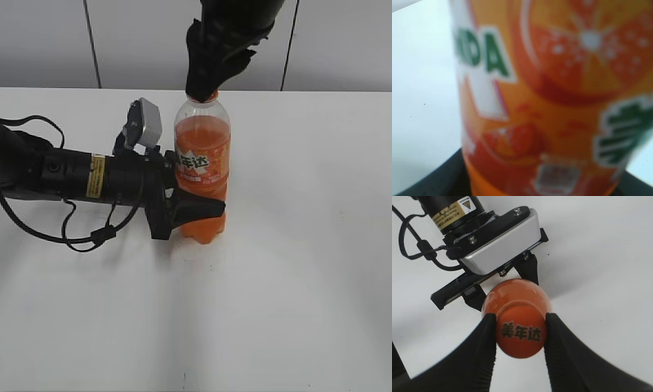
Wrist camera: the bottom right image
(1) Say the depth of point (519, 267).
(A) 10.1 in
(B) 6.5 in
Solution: (A)
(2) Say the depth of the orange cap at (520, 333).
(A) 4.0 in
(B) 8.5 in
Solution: (A)
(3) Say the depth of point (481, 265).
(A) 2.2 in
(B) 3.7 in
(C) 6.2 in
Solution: (C)
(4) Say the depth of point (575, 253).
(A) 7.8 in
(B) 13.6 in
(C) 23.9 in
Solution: (B)
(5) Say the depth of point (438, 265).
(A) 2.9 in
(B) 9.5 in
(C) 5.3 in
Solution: (B)
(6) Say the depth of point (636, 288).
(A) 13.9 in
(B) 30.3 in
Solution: (A)
